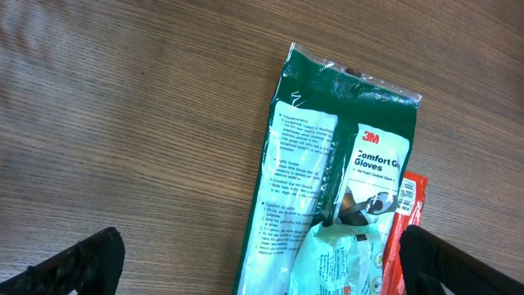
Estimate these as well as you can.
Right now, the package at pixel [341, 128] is 14.1 cm from the gripper tips.
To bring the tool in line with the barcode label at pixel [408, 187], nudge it right.
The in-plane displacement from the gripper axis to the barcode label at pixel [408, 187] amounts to 13.1 cm right and 6.4 cm down.
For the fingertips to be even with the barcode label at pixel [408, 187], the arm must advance 12.8 cm.
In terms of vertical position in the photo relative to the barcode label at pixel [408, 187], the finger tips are further down.
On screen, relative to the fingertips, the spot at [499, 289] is lower.
